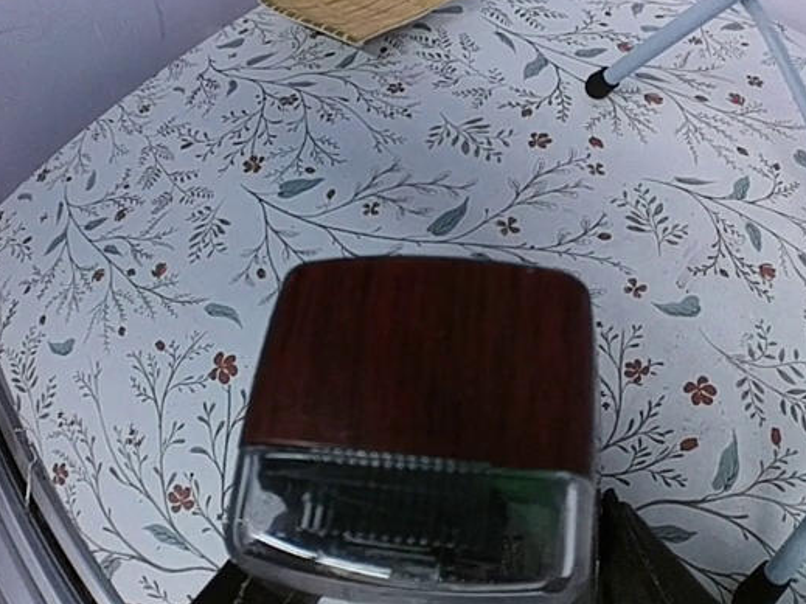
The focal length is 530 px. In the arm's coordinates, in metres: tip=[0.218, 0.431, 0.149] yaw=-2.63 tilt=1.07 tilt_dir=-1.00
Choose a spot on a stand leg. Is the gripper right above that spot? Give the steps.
Stand leg: pixel (766, 586)
Where the gripper would land: (448, 535)
Error right in the picture ≈ 0.117 m
Error up in the picture ≈ -0.027 m
Picture right, in the arm's axes = (cos(yaw), sin(yaw)) = (cos(-2.63), sin(-2.63)) = (-0.872, -0.490)
Picture up, in the arm's axes = (-sin(yaw), cos(yaw)) = (0.490, -0.872)
Move = error right * picture right + error up * picture up = 0.117 * (-0.872, -0.490) + (-0.027) * (0.490, -0.872) = (-0.115, -0.034) m
Target = tip + move = (0.218, 0.431) + (-0.115, -0.034) = (0.103, 0.397) m
Length of the move = sqrt((-0.115)^2 + (-0.034)^2) = 0.120 m
Lined up (within 0.02 m)? 0.120 >= 0.02, so no
